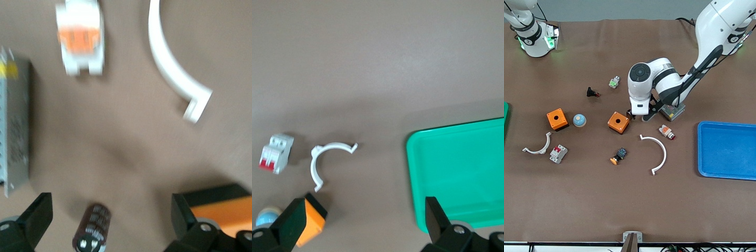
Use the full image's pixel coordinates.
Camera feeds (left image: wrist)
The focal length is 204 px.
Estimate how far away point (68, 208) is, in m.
0.221
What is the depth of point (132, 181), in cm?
21.3
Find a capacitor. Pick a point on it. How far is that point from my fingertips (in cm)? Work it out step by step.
Where the fingertips would meet: pixel (111, 205), depth ≈ 16.4 cm
Capacitor: pixel (93, 230), depth ≈ 17.6 cm
Forward = object depth - fingertip depth = 17.6 - 16.4 = 1.2 cm
Right of the fingertips ≈ -1.6 cm
Down from the fingertips ≈ 2.6 cm
Straight-line distance = √(forward² + right² + down²) = √(1.2² + (-1.6)² + 2.6²) = 3.3 cm
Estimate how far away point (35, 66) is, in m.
0.200
